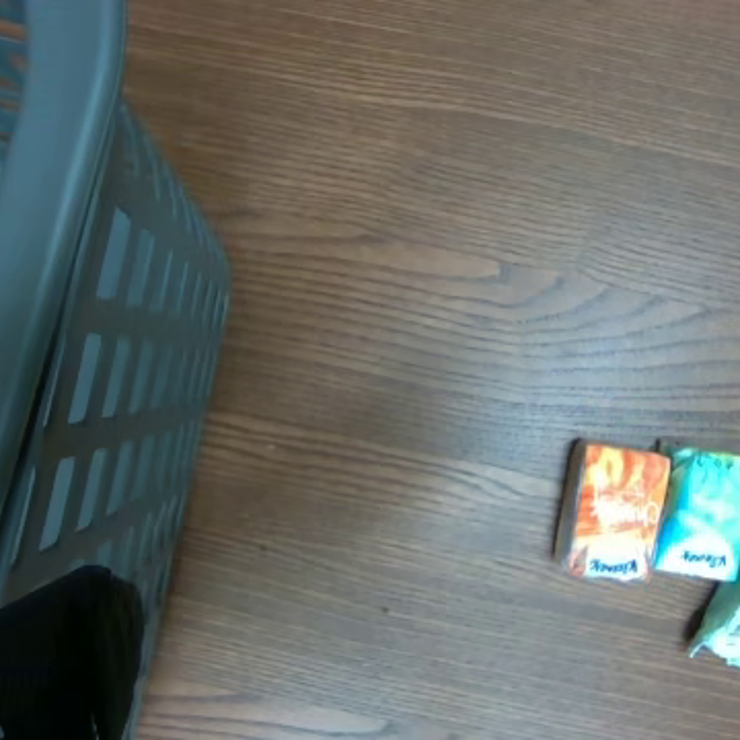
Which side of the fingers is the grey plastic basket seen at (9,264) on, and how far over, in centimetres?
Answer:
Left by 7.6 centimetres.
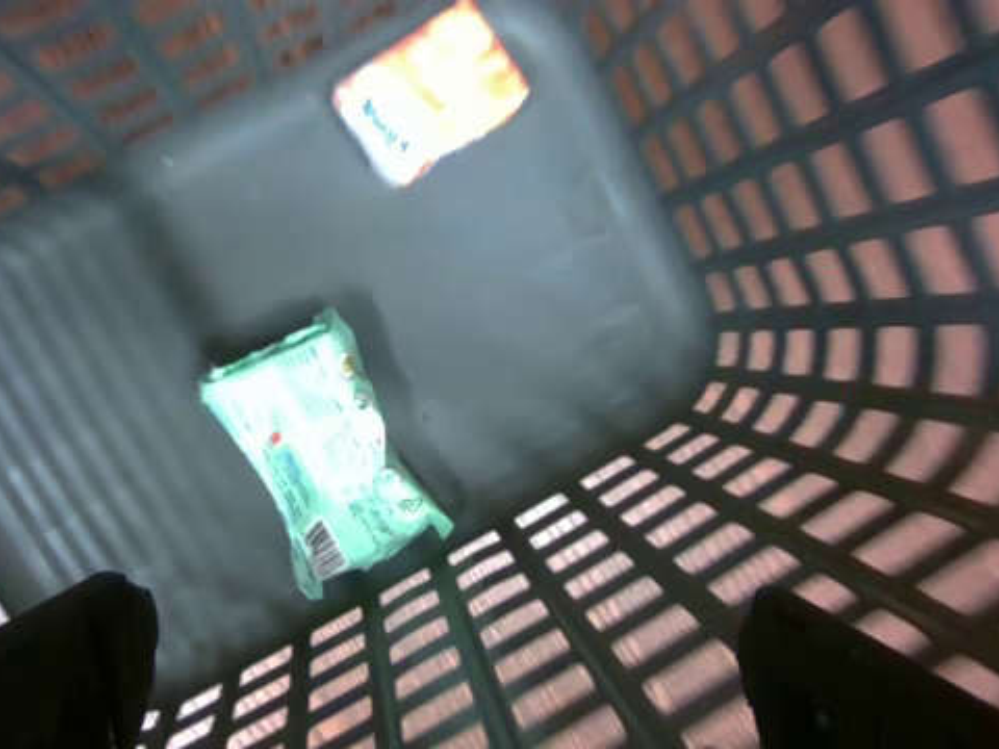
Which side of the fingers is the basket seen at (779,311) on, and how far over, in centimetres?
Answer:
Right by 14.4 centimetres.
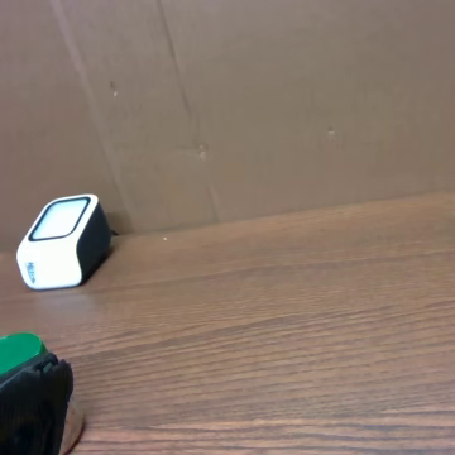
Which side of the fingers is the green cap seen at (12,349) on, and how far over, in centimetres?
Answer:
Left by 19.7 centimetres.
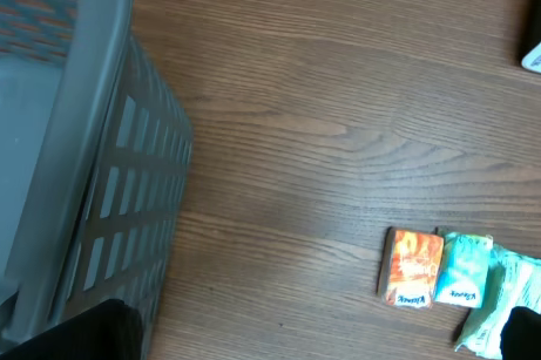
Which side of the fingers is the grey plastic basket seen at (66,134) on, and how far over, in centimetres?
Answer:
Left by 7.6 centimetres.
